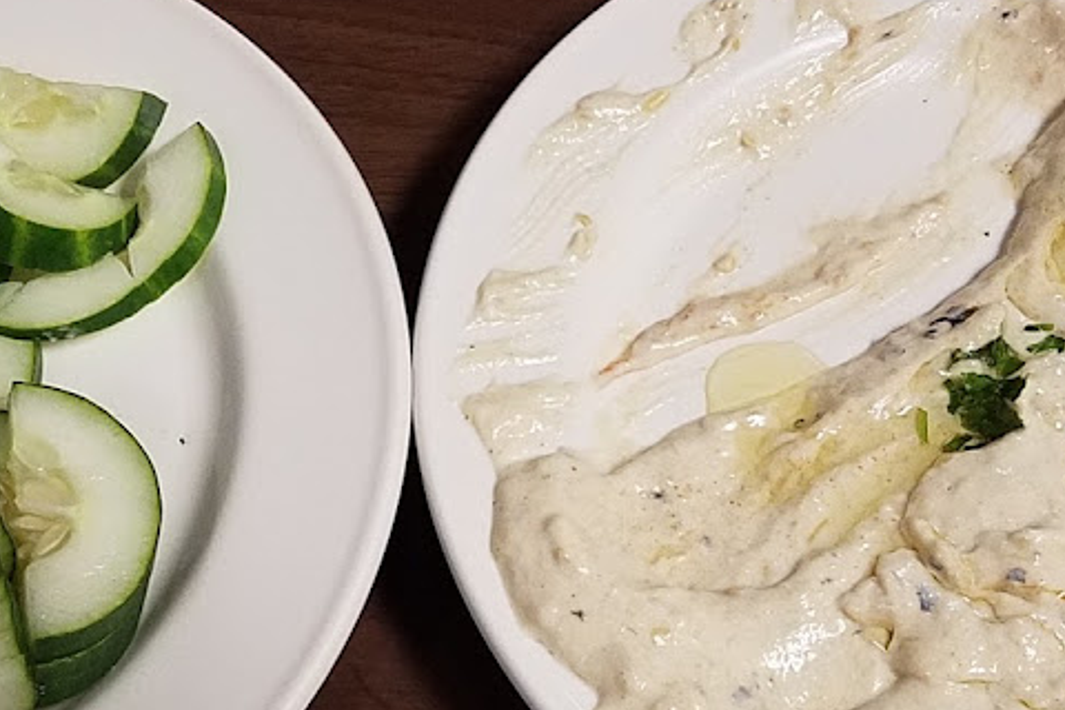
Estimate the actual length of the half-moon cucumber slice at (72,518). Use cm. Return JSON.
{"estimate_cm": 4.8}
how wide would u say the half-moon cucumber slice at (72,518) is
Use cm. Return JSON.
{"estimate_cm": 2.5}
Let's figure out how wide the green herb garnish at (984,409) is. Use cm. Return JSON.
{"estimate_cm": 1.5}
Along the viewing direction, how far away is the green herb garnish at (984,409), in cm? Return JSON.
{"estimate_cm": 39.7}
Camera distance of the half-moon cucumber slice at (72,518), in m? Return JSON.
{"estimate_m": 0.375}
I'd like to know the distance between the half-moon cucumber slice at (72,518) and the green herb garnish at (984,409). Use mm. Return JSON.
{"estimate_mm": 157}
